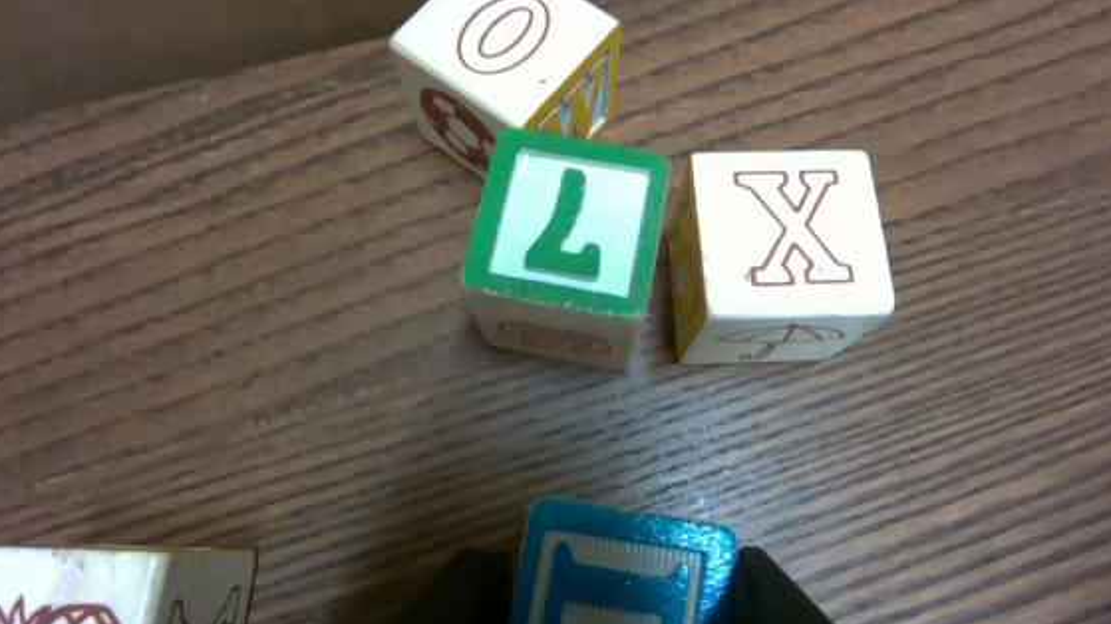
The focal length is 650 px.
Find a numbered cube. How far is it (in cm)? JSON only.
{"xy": [505, 58], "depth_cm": 11.5}
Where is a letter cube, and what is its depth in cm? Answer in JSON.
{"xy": [621, 603], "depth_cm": 7.8}
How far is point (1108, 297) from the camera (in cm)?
13.6
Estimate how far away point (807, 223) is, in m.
0.105
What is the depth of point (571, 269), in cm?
10.2
